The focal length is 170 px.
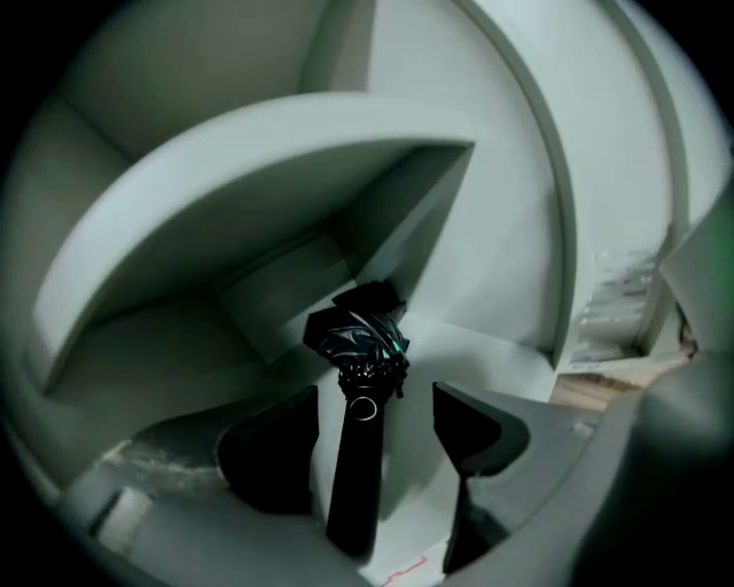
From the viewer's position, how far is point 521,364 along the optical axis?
13.0 centimetres

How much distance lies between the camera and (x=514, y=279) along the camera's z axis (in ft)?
0.409

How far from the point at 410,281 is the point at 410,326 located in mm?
69

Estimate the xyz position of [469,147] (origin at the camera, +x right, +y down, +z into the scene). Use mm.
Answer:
(75, -112, 96)

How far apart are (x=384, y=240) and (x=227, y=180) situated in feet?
0.698

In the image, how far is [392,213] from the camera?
0.669 ft

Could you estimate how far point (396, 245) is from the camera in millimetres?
232

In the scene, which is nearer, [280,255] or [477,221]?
[477,221]

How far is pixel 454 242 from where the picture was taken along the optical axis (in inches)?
6.23

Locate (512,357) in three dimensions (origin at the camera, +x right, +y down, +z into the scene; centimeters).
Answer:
(14.5, 6.3, 14.2)

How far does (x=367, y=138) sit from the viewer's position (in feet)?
0.228

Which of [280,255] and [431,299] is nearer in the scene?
[431,299]

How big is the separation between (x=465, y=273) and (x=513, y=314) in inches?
2.54

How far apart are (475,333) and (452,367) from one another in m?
0.057

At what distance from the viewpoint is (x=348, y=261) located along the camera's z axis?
38.4cm

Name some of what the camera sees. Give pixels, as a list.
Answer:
- umbrella [350,482]
- locker [228,173]

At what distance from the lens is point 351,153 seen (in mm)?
80
